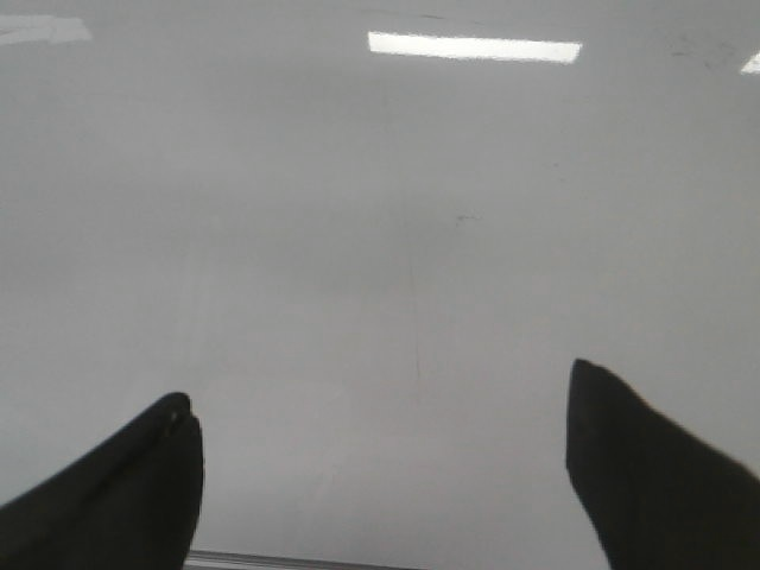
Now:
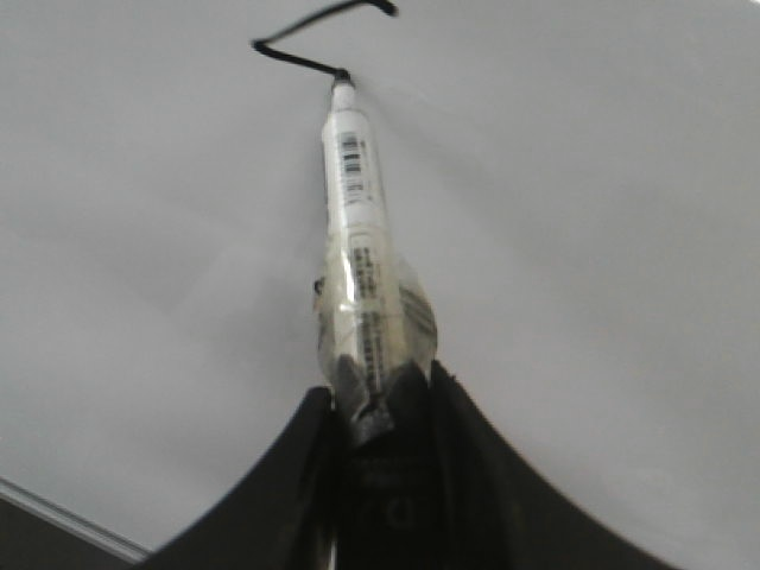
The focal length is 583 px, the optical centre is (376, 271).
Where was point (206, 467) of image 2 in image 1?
[98, 416]
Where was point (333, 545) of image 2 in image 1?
on the gripper
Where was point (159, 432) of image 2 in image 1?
[56, 401]
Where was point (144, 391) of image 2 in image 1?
[34, 367]
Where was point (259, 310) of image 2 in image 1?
[95, 270]
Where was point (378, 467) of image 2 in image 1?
on the gripper
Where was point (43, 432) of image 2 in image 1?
out of view
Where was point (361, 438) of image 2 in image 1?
on the gripper
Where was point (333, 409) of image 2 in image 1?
on the gripper
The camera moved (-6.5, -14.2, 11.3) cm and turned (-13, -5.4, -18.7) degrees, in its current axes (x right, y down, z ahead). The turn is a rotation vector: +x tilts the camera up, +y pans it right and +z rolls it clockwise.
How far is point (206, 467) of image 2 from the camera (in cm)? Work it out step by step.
Match in image 1: (98, 416)
Lens distortion: small
Corrected for the turn = (98, 416) rotated by (13, 5.4, 18.7) degrees = (156, 198)
Shift in y = 198 - 467 = -269 px
Pixels from centre = 198 - 271 = -73 px
Depth = (focal length * move down - pixels from centre * move ahead) / shift = (583 * (-14.2) - (-73) * 11.3) / (-269) = (-8278.6 - (-824.9)) / (-269) = -7453.7 / (-269) = 27.7 cm
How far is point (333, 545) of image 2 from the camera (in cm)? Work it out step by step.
Match in image 1: it moves with the camera, so can't triangulate
Estimated depth: about 6.5 cm
